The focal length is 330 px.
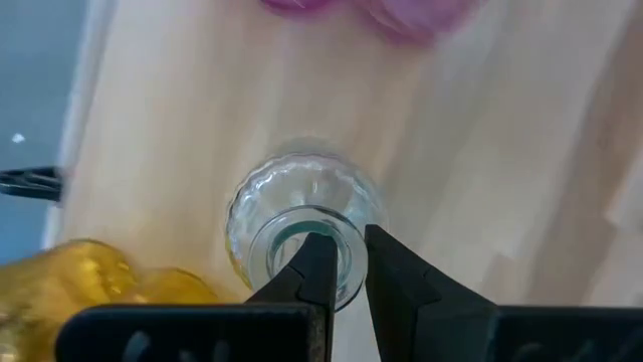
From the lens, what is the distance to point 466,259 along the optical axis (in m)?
0.239

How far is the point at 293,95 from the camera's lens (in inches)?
7.69

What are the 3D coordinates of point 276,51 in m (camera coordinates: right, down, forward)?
(-0.028, -0.079, 0.193)

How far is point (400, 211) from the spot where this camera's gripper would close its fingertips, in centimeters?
13.9

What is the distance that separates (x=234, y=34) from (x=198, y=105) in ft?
0.158

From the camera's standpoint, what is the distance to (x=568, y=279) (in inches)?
9.13

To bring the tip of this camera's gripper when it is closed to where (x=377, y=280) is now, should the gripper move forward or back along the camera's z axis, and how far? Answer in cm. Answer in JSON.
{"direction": "back", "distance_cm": 2.4}

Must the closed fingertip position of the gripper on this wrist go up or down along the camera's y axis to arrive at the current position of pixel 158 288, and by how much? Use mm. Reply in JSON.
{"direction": "down", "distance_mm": 44}

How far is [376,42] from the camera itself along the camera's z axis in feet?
0.608

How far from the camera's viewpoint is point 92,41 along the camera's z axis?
233 millimetres

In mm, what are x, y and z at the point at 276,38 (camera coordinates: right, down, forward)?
(-28, -86, 192)

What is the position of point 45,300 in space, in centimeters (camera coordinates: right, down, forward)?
(-14.0, 5.9, 16.3)

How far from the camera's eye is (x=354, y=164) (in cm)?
19.6

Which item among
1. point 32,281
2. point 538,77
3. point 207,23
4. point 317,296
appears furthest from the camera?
point 538,77

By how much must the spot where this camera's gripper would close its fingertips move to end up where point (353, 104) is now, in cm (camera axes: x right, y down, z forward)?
(0.7, -6.6, 8.2)

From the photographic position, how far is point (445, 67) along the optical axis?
22.4 centimetres

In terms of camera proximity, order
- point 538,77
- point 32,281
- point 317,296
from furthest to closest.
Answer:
point 538,77 → point 32,281 → point 317,296

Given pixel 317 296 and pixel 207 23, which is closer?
pixel 317 296

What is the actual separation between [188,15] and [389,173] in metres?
0.166

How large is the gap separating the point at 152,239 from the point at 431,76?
8.69 inches

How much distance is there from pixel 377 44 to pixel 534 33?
4.58 inches

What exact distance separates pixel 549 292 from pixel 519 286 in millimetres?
21

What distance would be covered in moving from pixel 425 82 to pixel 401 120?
56mm

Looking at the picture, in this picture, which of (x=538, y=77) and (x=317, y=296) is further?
(x=538, y=77)

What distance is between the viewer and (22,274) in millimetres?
168

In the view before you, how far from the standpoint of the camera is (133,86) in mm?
207
